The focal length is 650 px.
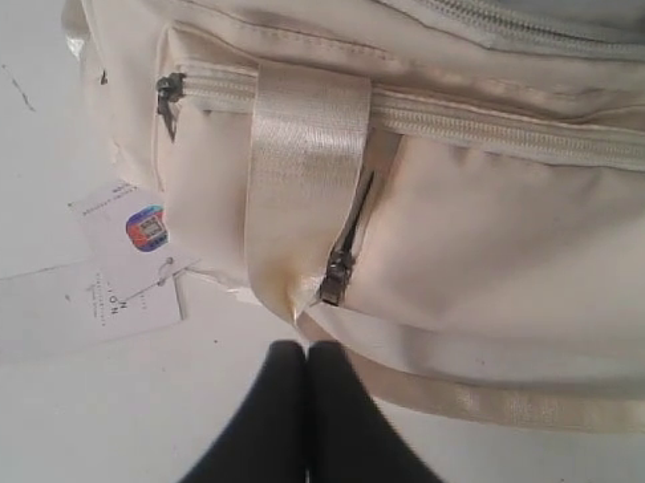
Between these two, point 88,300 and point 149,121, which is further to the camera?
point 88,300

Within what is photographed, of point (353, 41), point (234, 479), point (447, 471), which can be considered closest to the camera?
point (234, 479)

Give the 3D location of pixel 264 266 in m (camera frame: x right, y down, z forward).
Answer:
(-0.025, 0.011, 0.281)

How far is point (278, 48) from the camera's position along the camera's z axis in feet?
0.735

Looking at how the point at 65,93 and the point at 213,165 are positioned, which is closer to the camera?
the point at 213,165

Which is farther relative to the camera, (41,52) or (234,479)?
(41,52)

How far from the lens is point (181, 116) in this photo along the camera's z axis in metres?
0.227

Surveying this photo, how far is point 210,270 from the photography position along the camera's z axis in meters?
0.373

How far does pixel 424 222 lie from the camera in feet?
0.846

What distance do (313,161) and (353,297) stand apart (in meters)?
0.098

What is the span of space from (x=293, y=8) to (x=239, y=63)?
0.088 ft

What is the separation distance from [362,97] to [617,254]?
4.65 inches

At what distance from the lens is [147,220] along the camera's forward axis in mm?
383

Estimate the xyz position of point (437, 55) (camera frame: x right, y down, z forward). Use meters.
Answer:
(0.037, -0.061, 0.212)

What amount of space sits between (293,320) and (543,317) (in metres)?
0.109

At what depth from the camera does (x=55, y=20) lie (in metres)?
0.433

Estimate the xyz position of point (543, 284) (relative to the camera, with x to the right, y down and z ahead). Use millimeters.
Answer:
(89, 17, 271)

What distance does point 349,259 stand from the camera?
0.289 meters

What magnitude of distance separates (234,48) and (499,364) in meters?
0.219

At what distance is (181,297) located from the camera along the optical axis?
36.8 cm

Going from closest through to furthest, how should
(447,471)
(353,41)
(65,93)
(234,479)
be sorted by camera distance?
(234,479) → (353,41) → (447,471) → (65,93)

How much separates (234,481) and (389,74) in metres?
0.178

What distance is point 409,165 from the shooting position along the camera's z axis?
0.791 feet
